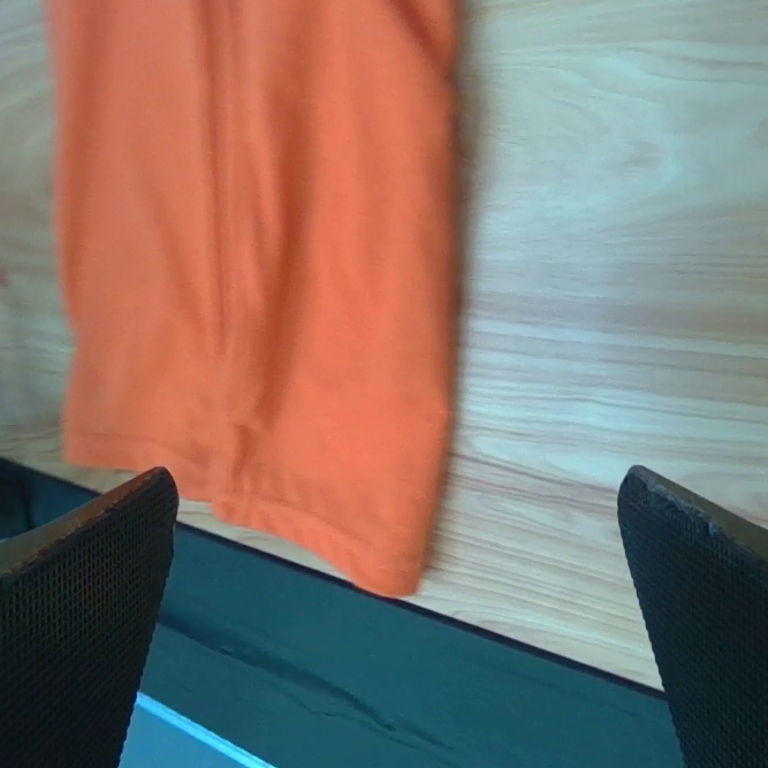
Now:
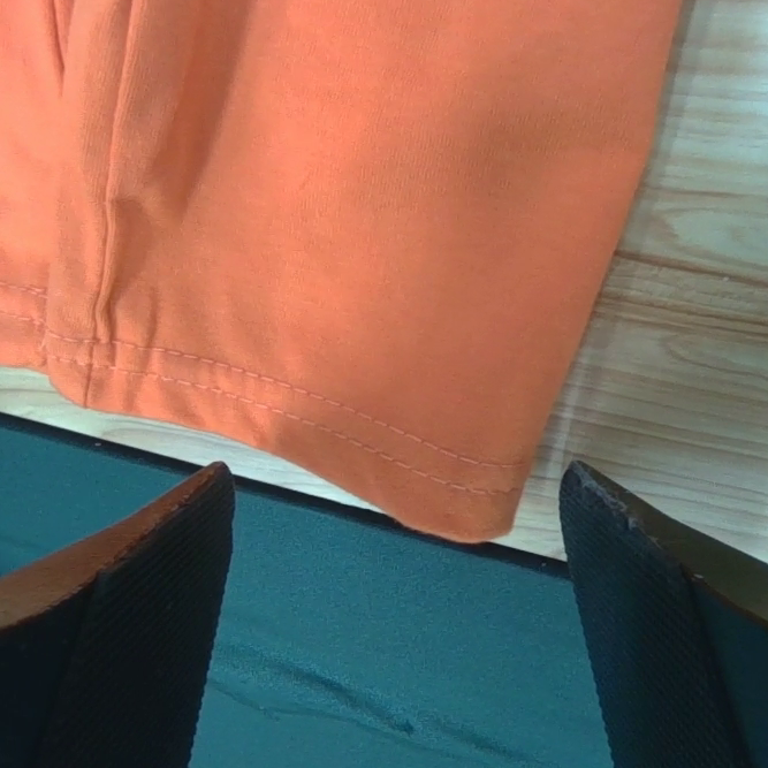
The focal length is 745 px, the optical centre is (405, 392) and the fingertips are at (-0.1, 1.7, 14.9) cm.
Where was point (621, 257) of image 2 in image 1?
[454, 456]
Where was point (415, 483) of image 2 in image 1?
[367, 566]
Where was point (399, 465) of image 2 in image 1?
[363, 558]
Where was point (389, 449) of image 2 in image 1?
[359, 550]
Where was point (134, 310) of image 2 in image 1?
[249, 475]
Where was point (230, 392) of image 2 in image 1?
[290, 516]
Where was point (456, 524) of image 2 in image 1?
[384, 587]
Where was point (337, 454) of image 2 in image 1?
[335, 549]
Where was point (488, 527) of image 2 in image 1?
[399, 590]
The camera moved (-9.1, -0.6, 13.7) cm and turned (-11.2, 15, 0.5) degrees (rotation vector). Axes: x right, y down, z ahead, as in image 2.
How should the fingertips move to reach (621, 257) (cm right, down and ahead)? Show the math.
In image 1: (454, 456)
Lens distortion: small
Corrected for the turn = (454, 456) rotated by (11.2, -15, -0.5) degrees = (256, 309)
Parallax in x = 256 - 621 = -365 px
Pixels from centre = 256 - 405 = -149 px
Depth = (focal length * move right - pixels from centre * move ahead) / parallax = (745 * (-9.1) - (-149) * 13.7) / (-365) = (-6779.5 - (-2041.3)) / (-365) = -4738.2 / (-365) = 13.0 cm
Right of the camera = (x - centre x) * depth / focal length = (621 - 405) * 13.0 / 745 = 3.8 cm
Down from the camera = (y - centre y) * depth / focal length = (257 - 392) * 13.0 / 745 = -2.4 cm
From the fingertips = (right, down, depth) - fingertips = (3.8, -2.4, 13.0) - (-0.1, 1.7, 14.9) = (3.9, -4.1, -1.9) cm
If I closed now, would that point be between the fingertips? no
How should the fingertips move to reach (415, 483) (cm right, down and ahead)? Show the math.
In image 1: (367, 566)
Lens distortion: small
Corrected for the turn = (367, 566) rotated by (11.2, -15, -0.5) degrees = (168, 422)
Parallax in x = 168 - 415 = -247 px
Pixels from centre = 168 - 405 = -237 px
Depth = (focal length * move right - pixels from centre * move ahead) / parallax = (745 * (-9.1) - (-237) * 13.7) / (-247) = (-6779.5 - (-3246.9)) / (-247) = -3532.6 / (-247) = 14.3 cm
Right of the camera = (x - centre x) * depth / focal length = (415 - 405) * 14.3 / 745 = 0.2 cm
Down from the camera = (y - centre y) * depth / focal length = (483 - 392) * 14.3 / 745 = 1.7 cm
From the fingertips = (right, down, depth) - fingertips = (0.2, 1.7, 14.3) - (-0.1, 1.7, 14.9) = (0.3, 0.0, -0.6) cm
If I closed now, would that point be between the fingertips? yes
